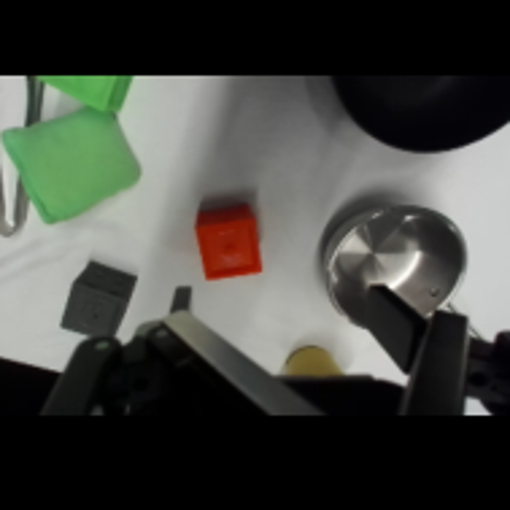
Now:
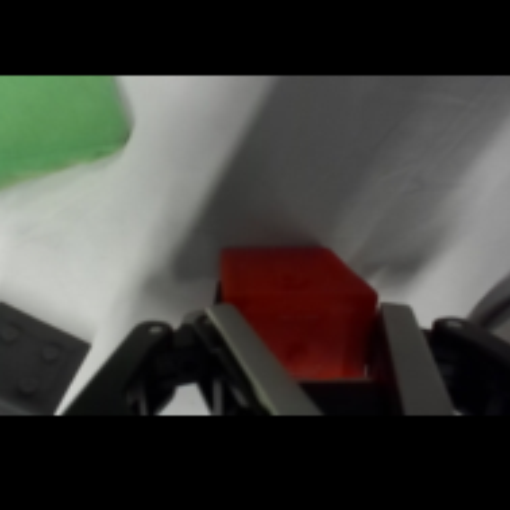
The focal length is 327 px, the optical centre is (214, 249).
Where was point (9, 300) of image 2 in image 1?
[96, 259]
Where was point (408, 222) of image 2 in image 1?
[277, 192]
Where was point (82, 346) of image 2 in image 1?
[132, 277]
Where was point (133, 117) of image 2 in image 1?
[141, 165]
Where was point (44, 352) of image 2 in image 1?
[117, 279]
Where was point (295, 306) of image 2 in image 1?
[215, 233]
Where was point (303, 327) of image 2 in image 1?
[220, 242]
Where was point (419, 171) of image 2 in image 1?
[275, 168]
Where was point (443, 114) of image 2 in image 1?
[279, 141]
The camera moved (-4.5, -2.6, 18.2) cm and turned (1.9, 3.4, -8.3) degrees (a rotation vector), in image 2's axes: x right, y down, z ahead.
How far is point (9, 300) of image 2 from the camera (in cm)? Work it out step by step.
In image 1: (96, 259)
Lens distortion: small
Corrected for the turn = (96, 259) rotated by (-1.9, -3.4, 8.3) degrees = (73, 251)
Parallax in x = 73 - 9 = 64 px
Pixels from centre = 73 - 214 = -141 px
Depth = (focal length * move right - pixels from centre * move ahead) / parallax = (327 * (-4.5) - (-141) * 18.2) / 64 = (-1471.5 - (-2566.2)) / 64 = 1094.7 / 64 = 17.1 cm
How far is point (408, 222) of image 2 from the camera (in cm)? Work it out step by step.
In image 1: (277, 192)
Lens distortion: small
Corrected for the turn = (277, 192) rotated by (-1.9, -3.4, 8.3) degrees = (264, 212)
Parallax in x = 264 - 408 = -144 px
Pixels from centre = 264 - 214 = 50 px
Depth = (focal length * move right - pixels from centre * move ahead) / parallax = (327 * (-4.5) - 50 * 18.2) / (-144) = (-1471.5 - 910) / (-144) = -2381.5 / (-144) = 16.5 cm
